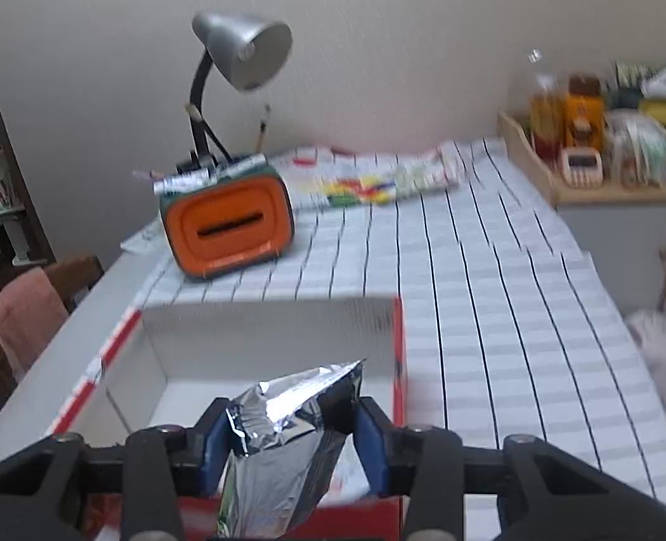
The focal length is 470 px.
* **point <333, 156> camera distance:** 1050 millimetres
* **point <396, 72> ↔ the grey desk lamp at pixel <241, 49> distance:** 411 millimetres
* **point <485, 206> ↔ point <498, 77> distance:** 364 millimetres
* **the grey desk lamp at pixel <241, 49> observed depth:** 681 millimetres
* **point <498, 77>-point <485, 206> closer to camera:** Point <485, 206>
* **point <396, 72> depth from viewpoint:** 969 millimetres
